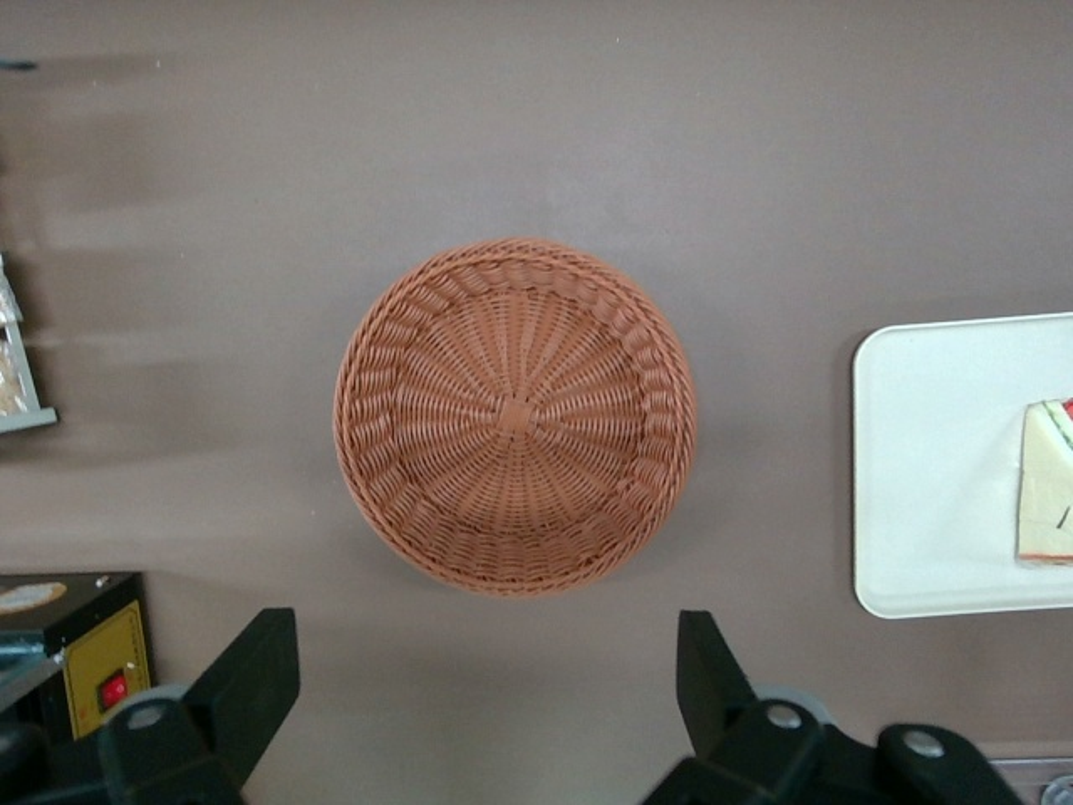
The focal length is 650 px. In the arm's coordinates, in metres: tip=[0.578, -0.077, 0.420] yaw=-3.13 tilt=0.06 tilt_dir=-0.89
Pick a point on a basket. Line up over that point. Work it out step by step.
Basket: pixel (515, 416)
Going straight down, the gripper lands at: (542, 416)
Offset right in the picture ≈ -0.024 m
Offset up in the picture ≈ 0.000 m
Picture right, in the arm's axes = (cos(yaw), sin(yaw)) = (cos(-3.13), sin(-3.13)) = (-1.000, -0.012)
Picture up, in the arm's axes = (-sin(yaw), cos(yaw)) = (0.012, -1.000)
Move = offset right * picture right + offset up * picture up = -0.024 * (-1.000, -0.012) + 0.000 * (0.012, -1.000) = (0.024, 0.000) m
Target = tip + move = (0.578, -0.077) + (0.024, 0.000) = (0.602, -0.077) m
Distance to move = sqrt(0.024^2 + 0.000^2) = 0.024 m
Already lined up (within 0.02 m)? 0.024 >= 0.02, so no
